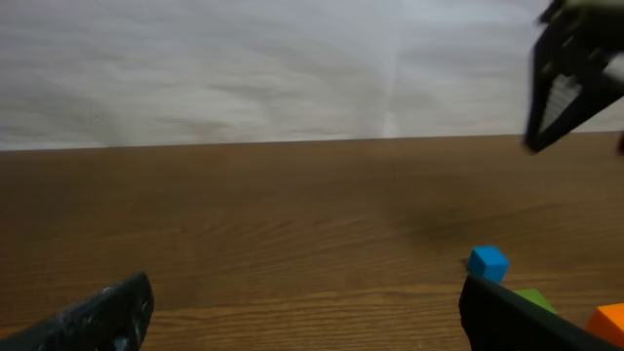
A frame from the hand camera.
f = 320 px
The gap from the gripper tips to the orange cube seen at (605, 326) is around 0.251 metres.
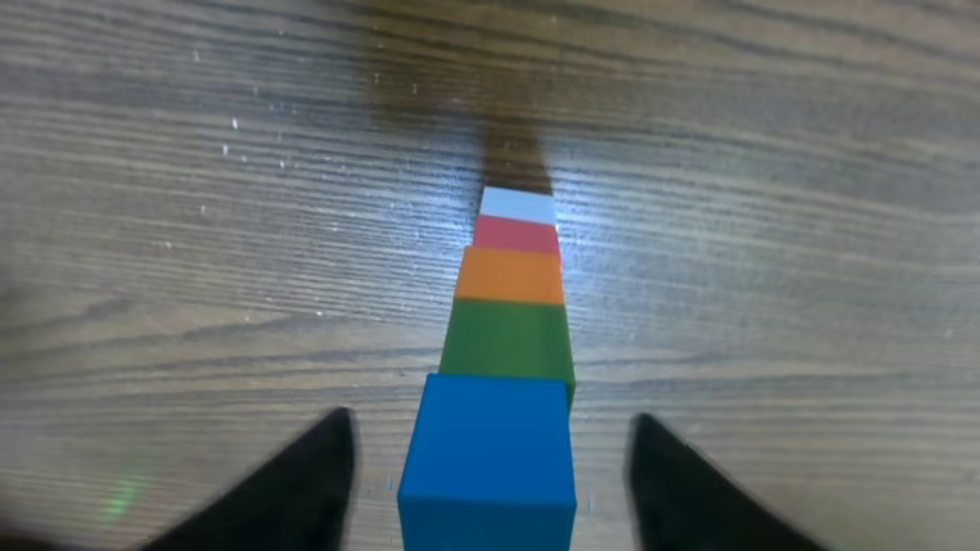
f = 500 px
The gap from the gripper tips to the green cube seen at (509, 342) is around 0.019 metres.
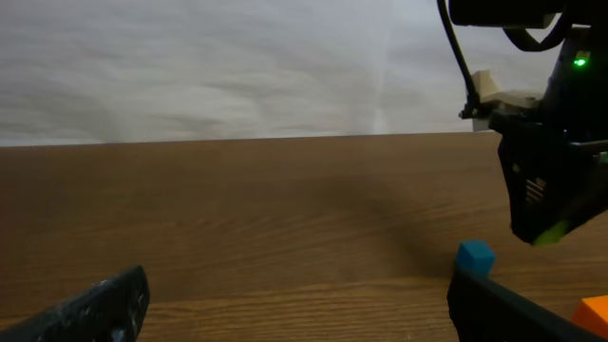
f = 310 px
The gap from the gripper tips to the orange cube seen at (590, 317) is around 0.251 metres.
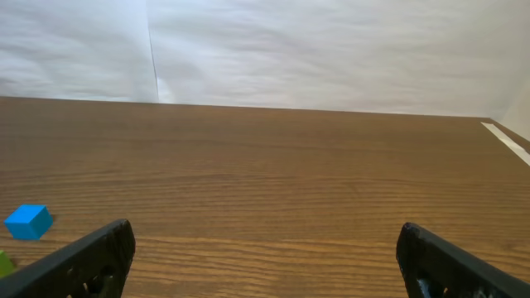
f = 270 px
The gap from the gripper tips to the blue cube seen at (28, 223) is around 0.317 metres.
